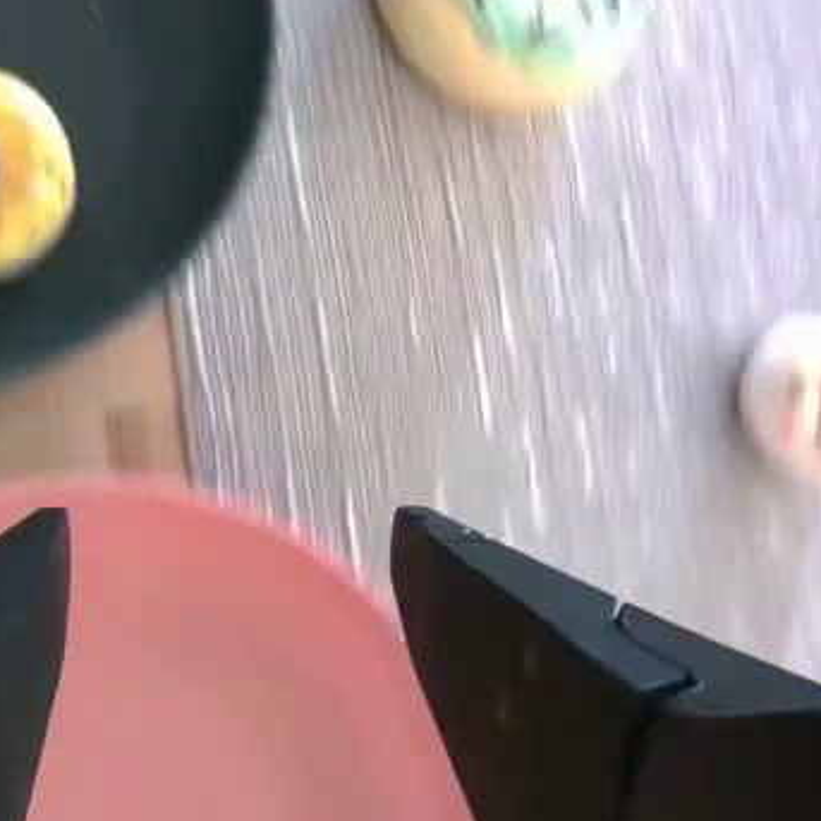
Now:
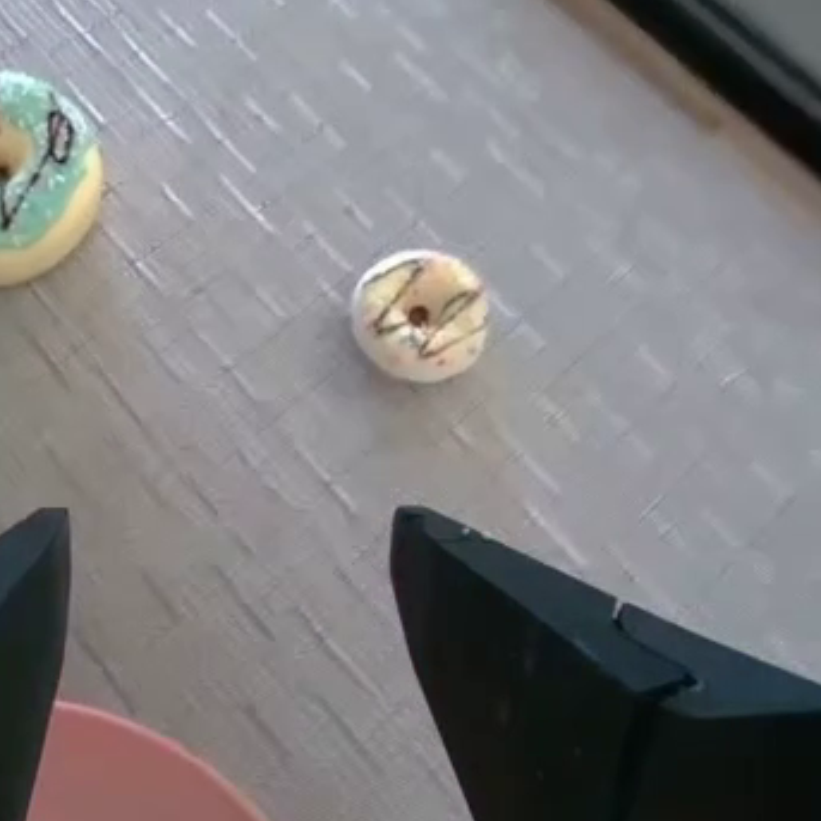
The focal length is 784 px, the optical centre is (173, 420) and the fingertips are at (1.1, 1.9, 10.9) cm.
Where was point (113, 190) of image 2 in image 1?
[601, 89]
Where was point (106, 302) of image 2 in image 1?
[529, 181]
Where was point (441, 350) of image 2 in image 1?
out of view
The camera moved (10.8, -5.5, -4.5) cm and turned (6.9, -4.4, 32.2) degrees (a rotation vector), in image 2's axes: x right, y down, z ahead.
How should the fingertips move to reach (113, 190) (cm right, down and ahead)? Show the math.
In image 1: (601, 89)
Lens distortion: small
With the camera's turn undone = (601, 89) rotated by (-6.9, 4.4, -32.2) degrees = (436, -4)
Disparity in x = 436 - 113 = 323 px
Pixels from centre = 436 - 173 = 263 px
Depth = (focal length × move right - pixels from centre × move ahead) / disparity = (784 × 10.8 - 263 × (-4.5)) / 323 = (8467.2 - (-1183.5)) / 323 = 9650.7 / 323 = 29.9 cm
Right of the camera = (x - centre x) × depth / focal length = (113 - 173) × 29.9 / 784 = -2.3 cm
Down from the camera = (y - centre y) × depth / focal length = (190 - 420) × 29.9 / 784 = -8.8 cm
From the fingertips = (right, down, depth) - fingertips = (-2.3, -8.8, 29.9) - (1.1, 1.9, 10.9) = (-3.4, -10.7, 19.0) cm
Between the fingers? no
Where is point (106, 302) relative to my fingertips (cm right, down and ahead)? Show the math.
In image 1: (529, 181)
Lens distortion: small
With the camera's turn undone = (529, 181) rotated by (-6.9, 4.4, -32.2) degrees = (427, 106)
Disparity in x = 427 - 106 = 321 px
Pixels from centre = 427 - 173 = 254 px
Depth = (focal length × move right - pixels from centre × move ahead) / disparity = (784 × 10.8 - 254 × (-4.5)) / 321 = (8467.2 - (-1143)) / 321 = 9610.2 / 321 = 29.9 cm
Right of the camera = (x - centre x) × depth / focal length = (106 - 173) × 29.9 / 784 = -2.6 cm
Down from the camera = (y - centre y) × depth / focal length = (302 - 420) × 29.9 / 784 = -4.5 cm
From the fingertips = (right, down, depth) - fingertips = (-2.6, -4.5, 29.9) - (1.1, 1.9, 10.9) = (-3.7, -6.4, 19.0) cm
Between the fingers? no
